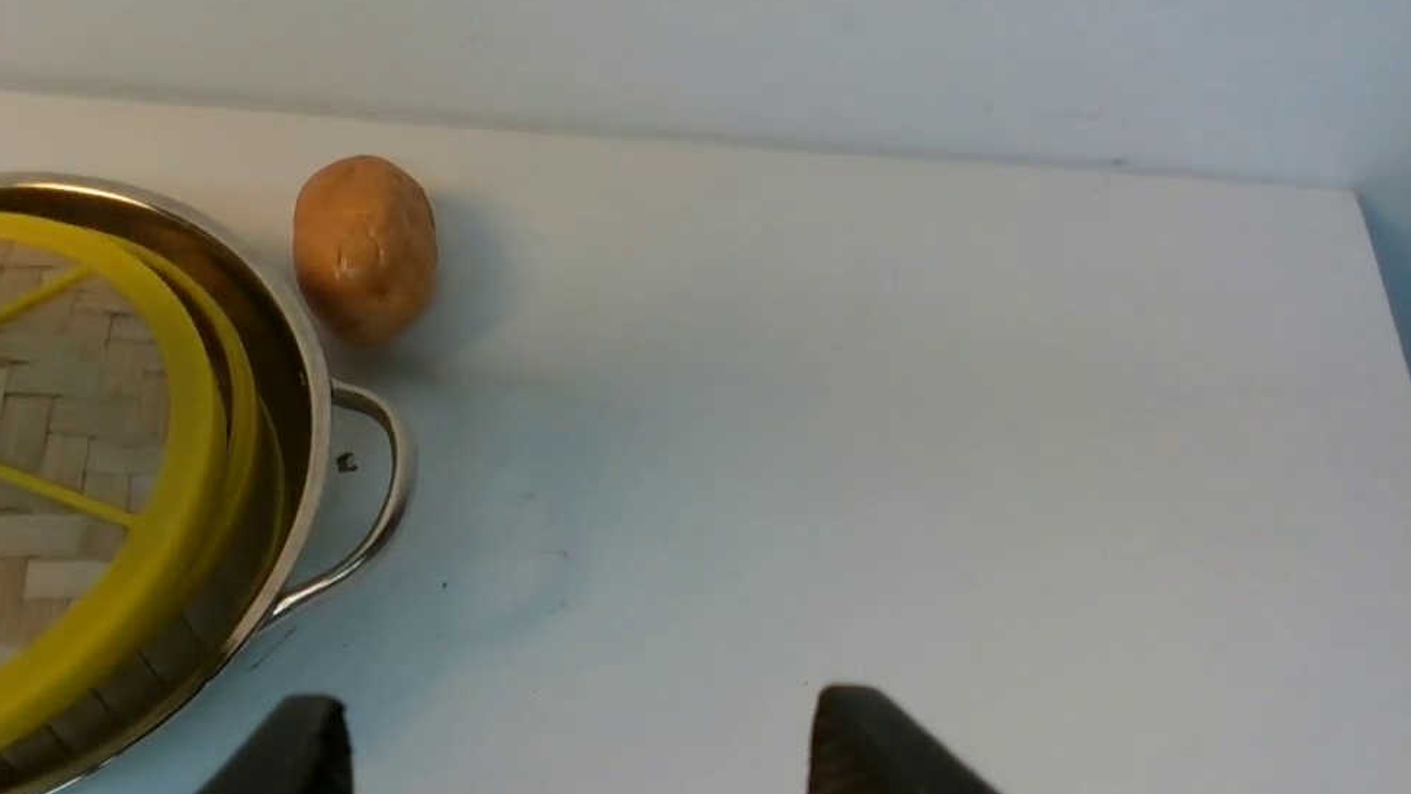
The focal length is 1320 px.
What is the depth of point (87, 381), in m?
0.45
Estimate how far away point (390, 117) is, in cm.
66.2
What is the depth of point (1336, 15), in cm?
54.3
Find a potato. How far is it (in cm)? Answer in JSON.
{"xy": [361, 211], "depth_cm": 54.5}
